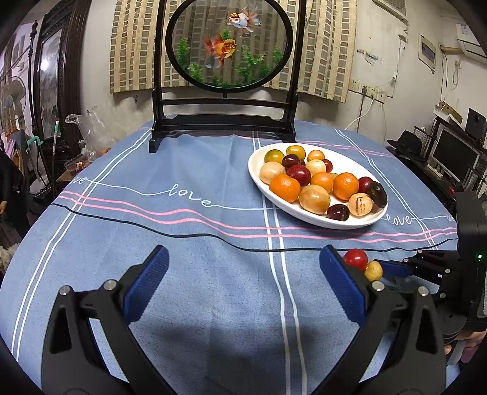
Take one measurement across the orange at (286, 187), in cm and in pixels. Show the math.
Actual size: about 4.2 cm
Edges: (272, 179), (299, 194)
Size in pixels = sqrt((299 - 272)^2 + (194 - 179)^2) = 31 px
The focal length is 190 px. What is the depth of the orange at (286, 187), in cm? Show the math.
Depth = focal length * actual size / size in pixels = 190 * 4.2 / 31 = 25.7 cm
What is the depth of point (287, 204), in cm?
21.8
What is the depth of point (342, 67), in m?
0.752
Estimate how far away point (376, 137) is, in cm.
107.2
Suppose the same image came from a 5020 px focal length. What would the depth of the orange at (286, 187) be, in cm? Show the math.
Depth = focal length * actual size / size in pixels = 5020 * 4.2 / 31 = 680.1 cm
